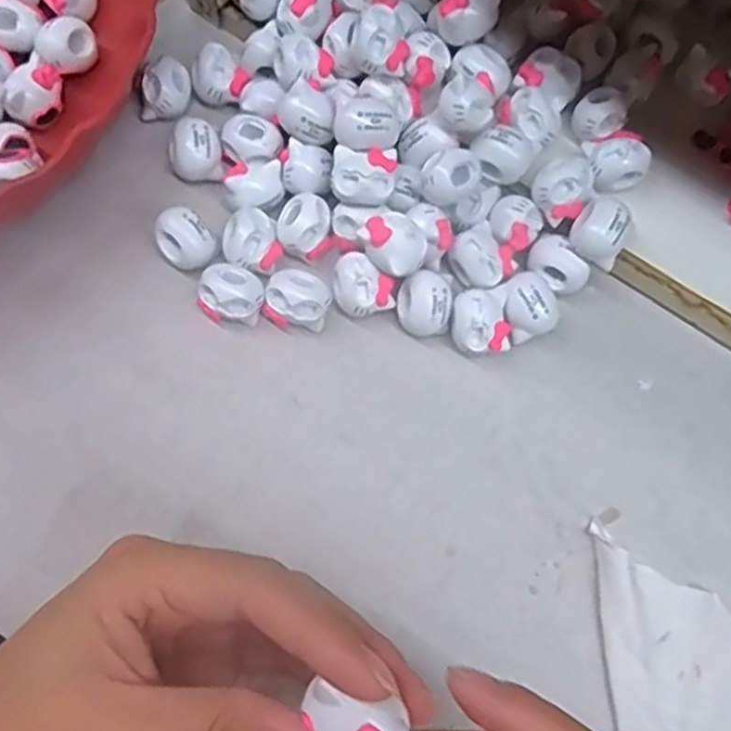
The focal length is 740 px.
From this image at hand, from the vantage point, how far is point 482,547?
0.279 m

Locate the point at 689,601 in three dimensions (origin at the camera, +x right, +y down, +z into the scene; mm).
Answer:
(120, 87, 274)

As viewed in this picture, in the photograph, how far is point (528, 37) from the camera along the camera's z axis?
31.9cm

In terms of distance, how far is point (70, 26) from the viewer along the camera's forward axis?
1.005ft

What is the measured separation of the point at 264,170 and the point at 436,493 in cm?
14.7

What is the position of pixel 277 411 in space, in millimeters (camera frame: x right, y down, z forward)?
(-34, 18, 289)

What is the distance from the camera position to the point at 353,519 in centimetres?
28.0

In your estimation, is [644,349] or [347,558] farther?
[644,349]

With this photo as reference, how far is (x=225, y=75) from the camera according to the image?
31.9cm

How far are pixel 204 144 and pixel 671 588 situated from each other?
0.252m

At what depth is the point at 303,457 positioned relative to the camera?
0.284 meters

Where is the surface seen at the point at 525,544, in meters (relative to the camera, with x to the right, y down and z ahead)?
(0.061, 0.068, 0.280)

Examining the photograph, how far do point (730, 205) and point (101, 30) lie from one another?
28.5 cm

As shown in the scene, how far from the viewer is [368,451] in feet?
0.942

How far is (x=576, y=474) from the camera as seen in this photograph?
0.290 meters

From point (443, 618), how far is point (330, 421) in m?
0.085

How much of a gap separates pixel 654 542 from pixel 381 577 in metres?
0.106

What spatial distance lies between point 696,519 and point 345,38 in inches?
9.38

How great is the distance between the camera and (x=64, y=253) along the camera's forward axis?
11.94 inches
